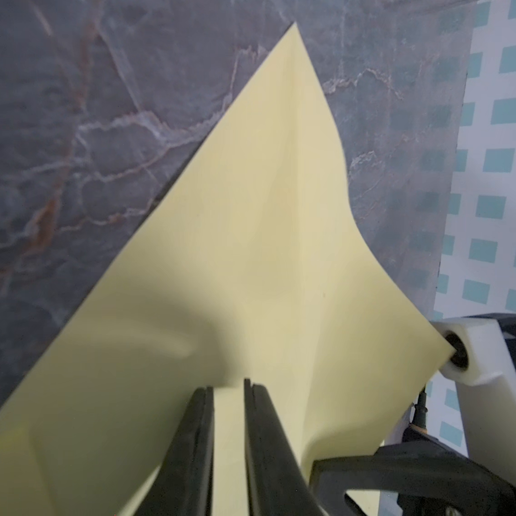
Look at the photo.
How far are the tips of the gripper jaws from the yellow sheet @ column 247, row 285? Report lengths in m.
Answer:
Something like 0.036 meters.
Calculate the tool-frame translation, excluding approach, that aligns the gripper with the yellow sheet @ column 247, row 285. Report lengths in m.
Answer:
The gripper should go 0.008 meters right and 0.027 meters up.
